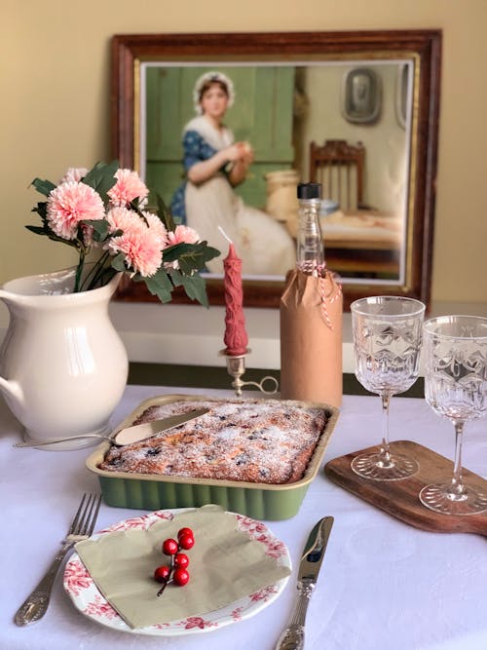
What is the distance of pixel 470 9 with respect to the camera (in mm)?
2107

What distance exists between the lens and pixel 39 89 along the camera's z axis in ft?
7.70

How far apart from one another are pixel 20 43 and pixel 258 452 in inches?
68.0

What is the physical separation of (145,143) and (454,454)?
1382mm

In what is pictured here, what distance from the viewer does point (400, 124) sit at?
2.12 metres

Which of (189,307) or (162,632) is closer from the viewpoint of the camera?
(162,632)

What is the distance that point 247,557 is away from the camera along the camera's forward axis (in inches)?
34.1

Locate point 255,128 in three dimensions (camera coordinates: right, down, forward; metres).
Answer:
(0.03, -0.51, 2.21)

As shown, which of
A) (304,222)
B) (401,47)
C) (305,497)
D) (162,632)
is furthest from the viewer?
(401,47)

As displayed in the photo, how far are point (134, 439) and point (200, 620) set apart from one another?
0.34 m

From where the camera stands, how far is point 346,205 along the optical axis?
2178 mm

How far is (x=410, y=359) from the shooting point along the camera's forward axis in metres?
1.09

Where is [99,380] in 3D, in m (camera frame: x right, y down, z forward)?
(-0.20, 0.08, 1.20)

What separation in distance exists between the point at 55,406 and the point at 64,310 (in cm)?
13

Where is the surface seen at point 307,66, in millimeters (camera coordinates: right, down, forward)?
(162, -655, 2154)

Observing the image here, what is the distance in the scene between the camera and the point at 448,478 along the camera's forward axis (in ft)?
3.56

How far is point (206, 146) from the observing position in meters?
2.23

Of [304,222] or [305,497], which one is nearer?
[305,497]

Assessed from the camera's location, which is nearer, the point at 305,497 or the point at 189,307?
the point at 305,497

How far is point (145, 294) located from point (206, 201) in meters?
0.31

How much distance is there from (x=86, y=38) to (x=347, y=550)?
1.78 m

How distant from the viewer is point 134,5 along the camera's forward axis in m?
2.25

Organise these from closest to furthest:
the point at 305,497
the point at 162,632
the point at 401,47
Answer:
the point at 162,632
the point at 305,497
the point at 401,47
